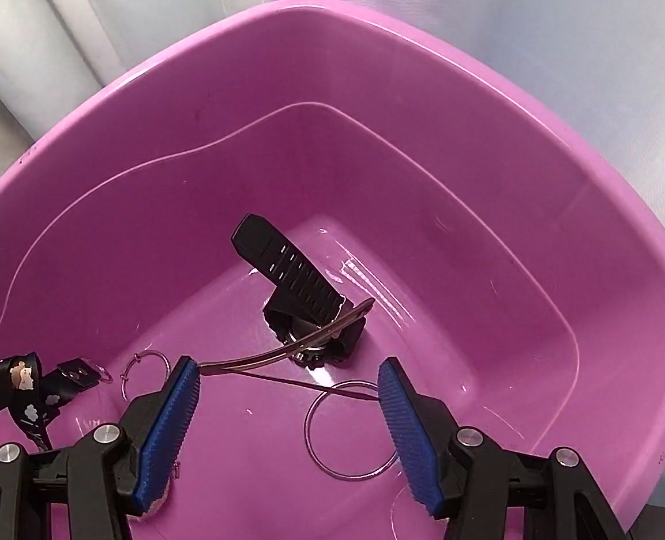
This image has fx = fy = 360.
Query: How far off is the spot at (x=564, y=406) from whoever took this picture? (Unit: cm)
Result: Estimated at 12.4 centimetres.
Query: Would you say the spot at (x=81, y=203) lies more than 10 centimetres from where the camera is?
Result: Yes
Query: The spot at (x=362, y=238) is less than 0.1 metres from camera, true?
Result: No
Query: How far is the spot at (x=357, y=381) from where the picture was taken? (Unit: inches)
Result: 9.9 inches.
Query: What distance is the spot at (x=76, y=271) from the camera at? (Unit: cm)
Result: About 17.4 centimetres.
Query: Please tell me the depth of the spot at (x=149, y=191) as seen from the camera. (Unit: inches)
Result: 7.0 inches from the camera.
